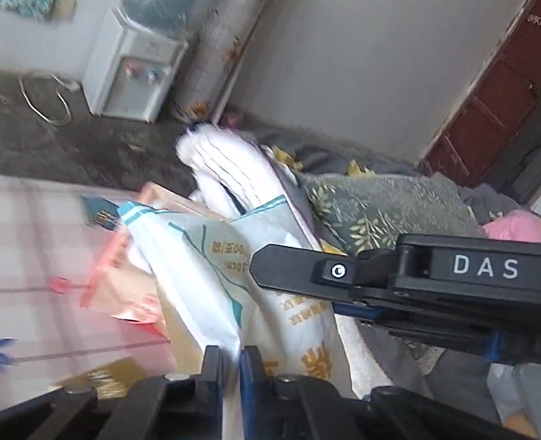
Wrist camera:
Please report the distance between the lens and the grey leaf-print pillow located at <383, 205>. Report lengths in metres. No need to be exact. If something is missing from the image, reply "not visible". 0.6 meters.
